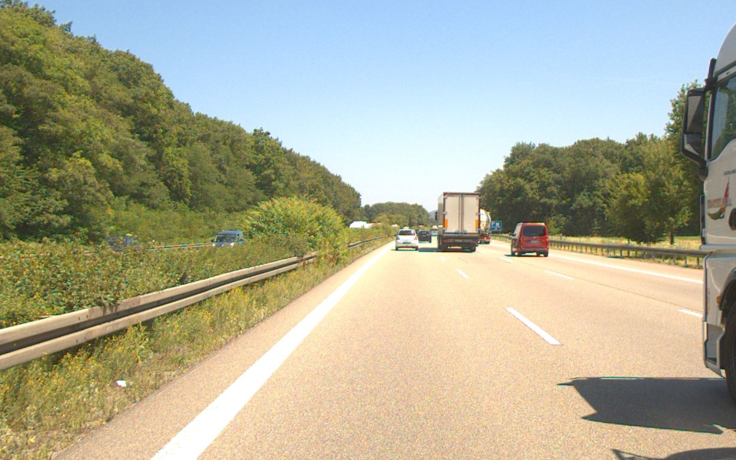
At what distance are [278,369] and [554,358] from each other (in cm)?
332

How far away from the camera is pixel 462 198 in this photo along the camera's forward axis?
6406 cm

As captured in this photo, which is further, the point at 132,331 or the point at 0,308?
the point at 132,331

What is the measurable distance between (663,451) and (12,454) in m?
4.36

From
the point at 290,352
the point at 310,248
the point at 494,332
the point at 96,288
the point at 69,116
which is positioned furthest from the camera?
the point at 69,116

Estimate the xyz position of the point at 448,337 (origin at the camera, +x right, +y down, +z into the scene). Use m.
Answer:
(1.12, 1.44, 13.11)

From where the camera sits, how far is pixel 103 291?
9.85 m

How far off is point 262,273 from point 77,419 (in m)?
12.7

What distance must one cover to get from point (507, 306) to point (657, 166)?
51.8 meters

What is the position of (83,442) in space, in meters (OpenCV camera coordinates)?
(-2.01, 1.43, 6.76)

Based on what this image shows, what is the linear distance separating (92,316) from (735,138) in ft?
20.2

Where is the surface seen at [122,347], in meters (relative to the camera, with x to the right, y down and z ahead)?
(-2.56, 1.17, 9.97)

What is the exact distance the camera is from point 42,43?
77.1 meters

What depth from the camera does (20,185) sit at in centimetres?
6874

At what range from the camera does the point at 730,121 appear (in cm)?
781

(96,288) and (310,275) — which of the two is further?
(310,275)

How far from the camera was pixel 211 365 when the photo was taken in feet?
34.5

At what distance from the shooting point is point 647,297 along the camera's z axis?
20705mm

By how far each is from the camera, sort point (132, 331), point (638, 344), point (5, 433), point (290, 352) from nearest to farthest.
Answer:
point (5, 433)
point (132, 331)
point (290, 352)
point (638, 344)

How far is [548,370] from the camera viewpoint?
10053mm

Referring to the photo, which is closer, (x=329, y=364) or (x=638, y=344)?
(x=329, y=364)

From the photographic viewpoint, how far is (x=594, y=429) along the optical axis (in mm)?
7133

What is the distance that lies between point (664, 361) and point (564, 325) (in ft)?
14.1
